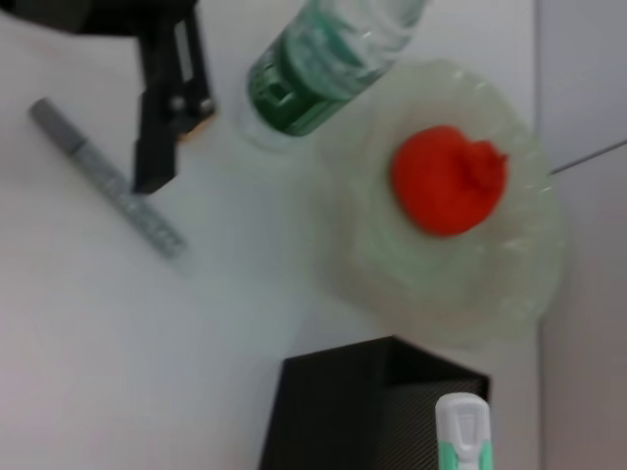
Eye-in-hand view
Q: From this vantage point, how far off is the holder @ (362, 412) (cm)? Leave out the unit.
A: 28.7
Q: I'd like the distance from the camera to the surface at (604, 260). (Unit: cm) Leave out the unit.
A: 48.4
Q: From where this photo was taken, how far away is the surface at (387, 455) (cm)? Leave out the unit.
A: 36.4
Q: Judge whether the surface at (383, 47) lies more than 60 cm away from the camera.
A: No
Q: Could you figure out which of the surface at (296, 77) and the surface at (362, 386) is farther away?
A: surface at (296, 77)
